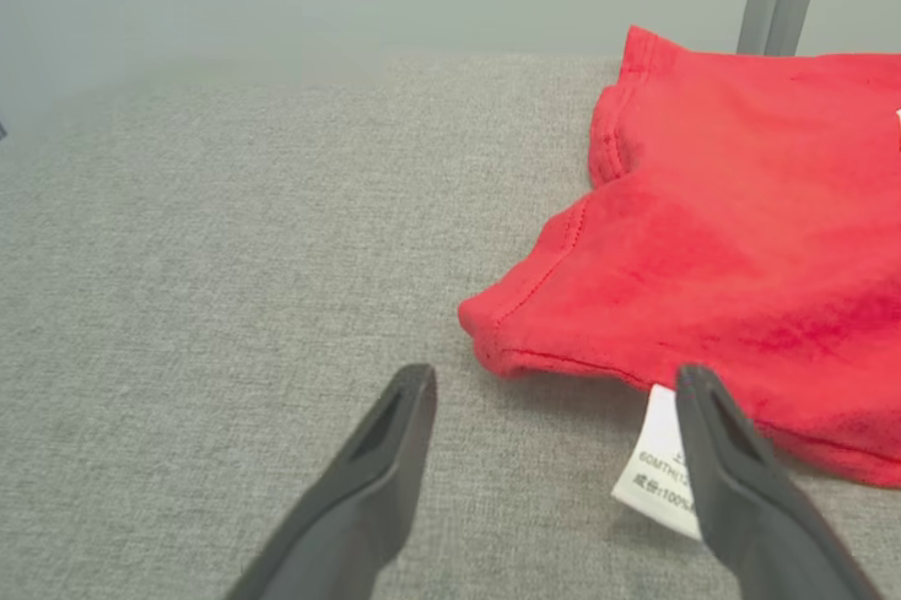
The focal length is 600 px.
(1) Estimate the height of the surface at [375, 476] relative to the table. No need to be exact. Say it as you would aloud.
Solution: seven centimetres
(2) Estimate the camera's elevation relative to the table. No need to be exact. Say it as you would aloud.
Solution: fourteen centimetres
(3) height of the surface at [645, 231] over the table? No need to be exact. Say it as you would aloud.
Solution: three centimetres
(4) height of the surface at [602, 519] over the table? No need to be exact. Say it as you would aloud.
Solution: zero centimetres
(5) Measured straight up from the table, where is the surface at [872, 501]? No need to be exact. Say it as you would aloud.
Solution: zero centimetres
